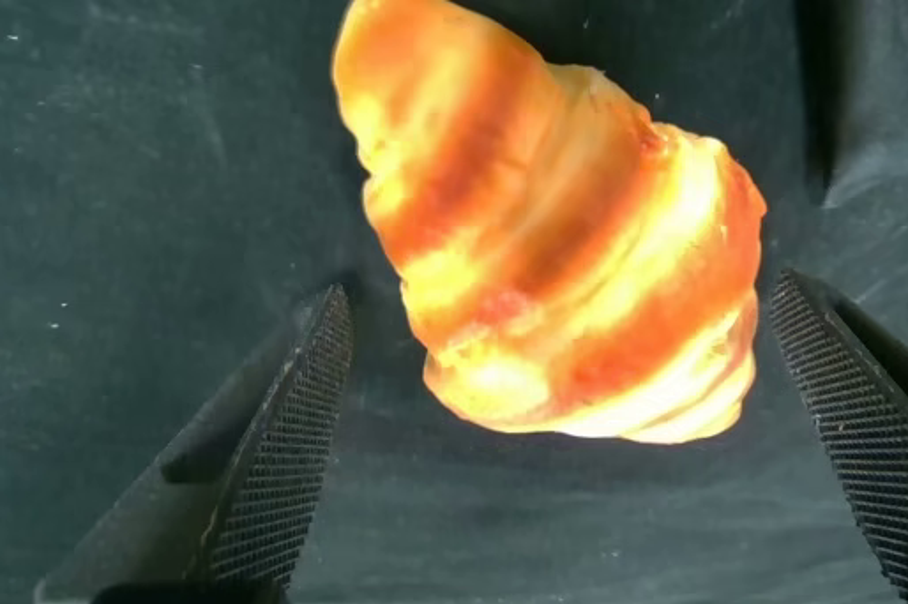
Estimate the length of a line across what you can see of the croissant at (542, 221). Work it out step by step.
True size ≈ 8.0 cm
Edge pixels: (364, 208), (761, 237)
Size in the image = √((761 − 364)² + (237 − 208)²) = 398 px
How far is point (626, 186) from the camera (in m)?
0.100
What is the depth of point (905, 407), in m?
0.081
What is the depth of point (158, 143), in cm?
11.0
